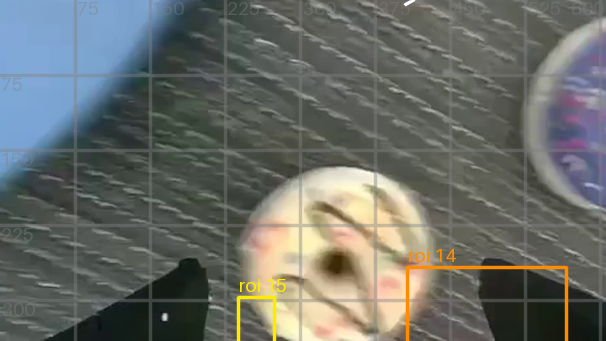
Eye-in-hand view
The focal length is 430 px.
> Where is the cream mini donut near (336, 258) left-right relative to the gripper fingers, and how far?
I'd say 0.3 cm left.
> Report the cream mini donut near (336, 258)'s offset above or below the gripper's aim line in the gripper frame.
Should be 0.6 cm up.
